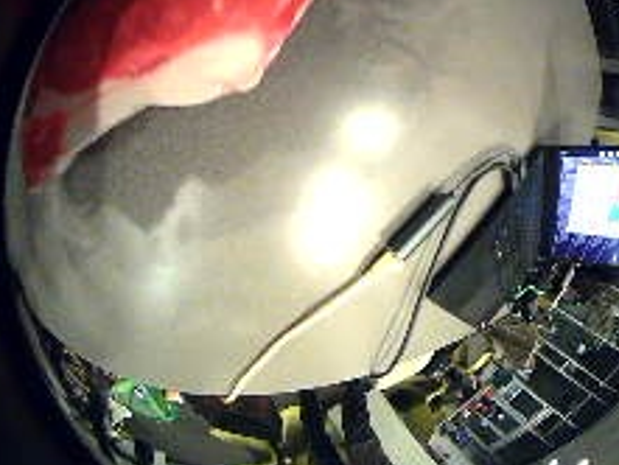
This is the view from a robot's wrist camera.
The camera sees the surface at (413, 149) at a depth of 5 in.
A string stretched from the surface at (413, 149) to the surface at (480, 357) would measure 126 in.
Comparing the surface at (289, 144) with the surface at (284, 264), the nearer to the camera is the surface at (289, 144).
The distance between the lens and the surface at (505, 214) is 7 in.
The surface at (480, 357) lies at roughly 75 in from the camera.
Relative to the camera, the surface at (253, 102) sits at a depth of 4 in.
